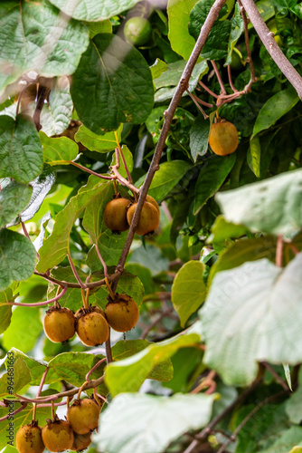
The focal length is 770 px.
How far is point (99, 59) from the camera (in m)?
1.016
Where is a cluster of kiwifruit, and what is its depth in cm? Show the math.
Location: (91, 321)
Opposite edges: (44, 330), (138, 312)
Size in pixels = sqrt((138 - 44)^2 + (330 - 312)^2) = 96 px
Real size ≈ 13.0 cm
Distance from the camera = focal length * real size / size in pixels = 770 * 13.0 / 96 = 104.3 cm
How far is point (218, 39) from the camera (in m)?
1.190
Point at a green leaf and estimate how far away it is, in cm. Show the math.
Location: (112, 84)
Opposite edges: (111, 130), (112, 34)
Size in pixels = sqrt((112 - 111)^2 + (130 - 34)^2) = 96 px
Real size ≈ 12.6 cm
Distance from the camera = focal length * real size / size in pixels = 770 * 12.6 / 96 = 101.1 cm
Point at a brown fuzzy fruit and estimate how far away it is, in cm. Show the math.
Location: (121, 313)
Opposite edges: (119, 294), (123, 331)
Size in pixels = sqrt((123 - 119)^2 + (331 - 294)^2) = 37 px
Real size ≈ 4.9 cm
Distance from the camera = focal length * real size / size in pixels = 770 * 4.9 / 37 = 102.0 cm
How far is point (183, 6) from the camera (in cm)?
121.5
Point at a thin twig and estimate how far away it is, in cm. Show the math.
Location: (90, 171)
Opposite edges: (69, 161), (111, 178)
Size in pixels = sqrt((111 - 69)^2 + (178 - 161)^2) = 45 px
Real size ≈ 6.6 cm
Distance from the camera = focal length * real size / size in pixels = 770 * 6.6 / 45 = 112.9 cm
